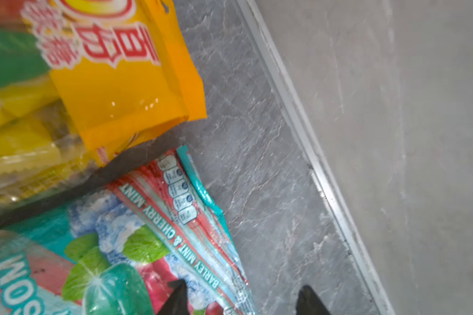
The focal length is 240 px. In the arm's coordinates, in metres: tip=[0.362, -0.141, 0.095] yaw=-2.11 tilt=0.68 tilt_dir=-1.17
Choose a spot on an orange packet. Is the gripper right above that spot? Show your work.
Orange packet: at (122, 52)
Spot straight below the gripper: (200, 251)
Error right in the picture ≈ -0.044 m
Error up in the picture ≈ 0.090 m
Picture right, in the arm's axes = (cos(yaw), sin(yaw)) = (cos(-2.11), sin(-2.11)) = (-0.513, -0.858)
Picture up, in the arm's axes = (-sin(yaw), cos(yaw)) = (0.858, -0.513)
Move = error right · picture right + error up · picture up = -0.044 · (-0.513, -0.858) + 0.090 · (0.858, -0.513) = (0.100, -0.008) m
Target = tip + move = (0.362, -0.141) + (0.100, -0.008) = (0.462, -0.149) m
Length of the move = √(0.100² + (-0.008)²) = 0.100 m
Lined up (within 0.02 m)? 0.100 ≥ 0.02, so no
